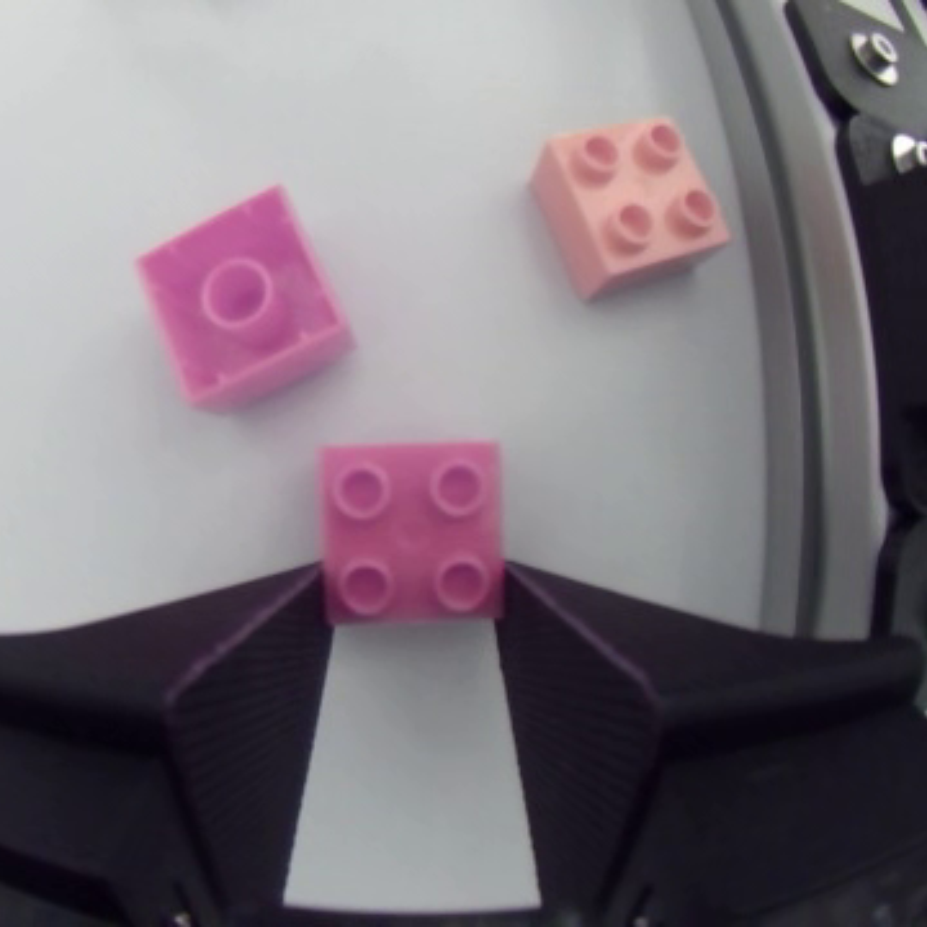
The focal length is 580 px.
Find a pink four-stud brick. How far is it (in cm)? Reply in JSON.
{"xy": [413, 531], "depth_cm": 9.6}
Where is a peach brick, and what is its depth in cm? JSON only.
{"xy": [632, 209], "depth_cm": 10.3}
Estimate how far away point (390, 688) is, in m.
0.11
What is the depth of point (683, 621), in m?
0.06
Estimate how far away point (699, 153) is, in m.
0.13
